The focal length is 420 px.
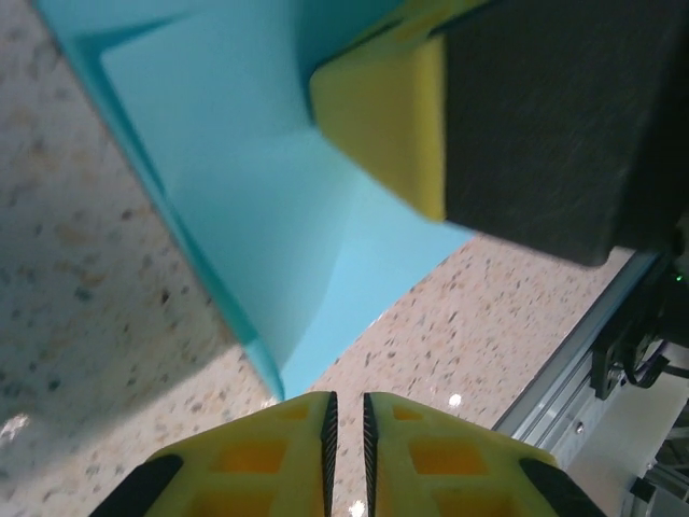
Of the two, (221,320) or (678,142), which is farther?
(221,320)

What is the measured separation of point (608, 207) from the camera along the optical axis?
0.07 meters

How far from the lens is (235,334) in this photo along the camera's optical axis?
10.5 centimetres

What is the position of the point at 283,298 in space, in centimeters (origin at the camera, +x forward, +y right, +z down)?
(11.1, -1.6, 1.1)

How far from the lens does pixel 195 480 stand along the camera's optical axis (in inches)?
2.27

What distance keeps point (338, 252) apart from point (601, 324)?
0.864 feet

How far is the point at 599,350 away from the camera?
299mm

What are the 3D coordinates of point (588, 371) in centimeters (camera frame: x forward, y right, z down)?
(31.1, 18.3, 8.5)

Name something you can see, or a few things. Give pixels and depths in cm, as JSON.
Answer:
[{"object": "paper", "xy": [248, 194], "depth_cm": 9.6}]

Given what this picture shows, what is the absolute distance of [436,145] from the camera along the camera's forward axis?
0.242 feet

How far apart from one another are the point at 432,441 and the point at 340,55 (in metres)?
0.08

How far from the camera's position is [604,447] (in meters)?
0.44

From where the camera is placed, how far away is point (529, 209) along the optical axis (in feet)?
0.25

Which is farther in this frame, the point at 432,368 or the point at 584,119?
the point at 432,368

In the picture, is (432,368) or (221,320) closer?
(221,320)

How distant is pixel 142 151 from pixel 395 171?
0.05 metres

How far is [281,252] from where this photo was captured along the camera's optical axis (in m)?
0.11

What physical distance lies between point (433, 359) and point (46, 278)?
0.440 ft
